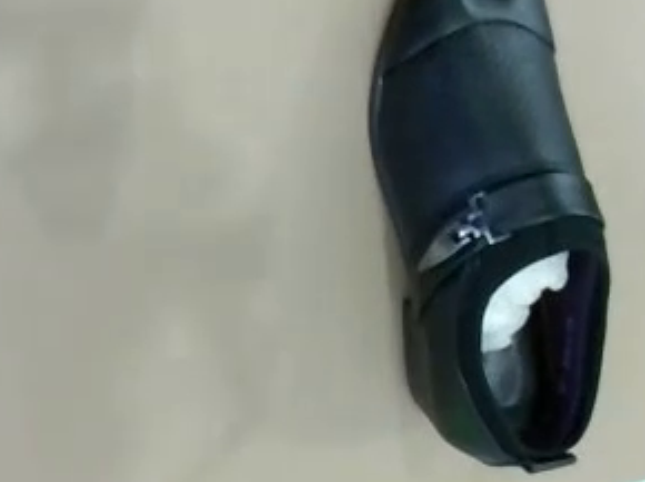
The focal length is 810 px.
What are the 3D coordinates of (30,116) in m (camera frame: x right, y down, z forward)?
(-0.132, -0.059, 0.350)

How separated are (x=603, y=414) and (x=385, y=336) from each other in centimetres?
16.9

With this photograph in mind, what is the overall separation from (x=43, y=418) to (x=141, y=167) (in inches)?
5.30

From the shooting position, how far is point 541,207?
0.344 metres

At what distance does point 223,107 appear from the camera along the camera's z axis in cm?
37.7

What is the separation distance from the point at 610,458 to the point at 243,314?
0.891ft

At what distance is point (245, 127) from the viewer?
38.3 centimetres

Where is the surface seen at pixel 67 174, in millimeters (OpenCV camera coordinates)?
(-117, -32, 360)

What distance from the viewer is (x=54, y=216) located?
1.186 ft

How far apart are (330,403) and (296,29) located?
0.193 m

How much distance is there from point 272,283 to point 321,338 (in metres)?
0.041

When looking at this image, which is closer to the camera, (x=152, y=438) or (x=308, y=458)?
(x=152, y=438)

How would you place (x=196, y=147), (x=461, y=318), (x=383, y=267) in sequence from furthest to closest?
(x=383, y=267), (x=196, y=147), (x=461, y=318)

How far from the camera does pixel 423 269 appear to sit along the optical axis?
0.370 meters

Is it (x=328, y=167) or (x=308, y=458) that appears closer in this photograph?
(x=328, y=167)

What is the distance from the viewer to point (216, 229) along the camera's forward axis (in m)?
0.387

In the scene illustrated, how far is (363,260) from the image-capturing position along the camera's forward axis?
1.359 feet

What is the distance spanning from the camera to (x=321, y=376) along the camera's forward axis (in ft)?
1.376

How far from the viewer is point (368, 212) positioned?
0.410 m

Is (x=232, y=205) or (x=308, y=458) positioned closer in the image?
(x=232, y=205)

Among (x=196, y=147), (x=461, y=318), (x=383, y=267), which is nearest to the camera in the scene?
(x=461, y=318)

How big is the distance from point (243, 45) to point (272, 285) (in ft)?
0.390

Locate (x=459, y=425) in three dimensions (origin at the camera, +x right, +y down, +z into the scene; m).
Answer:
(0.066, 0.086, 0.373)
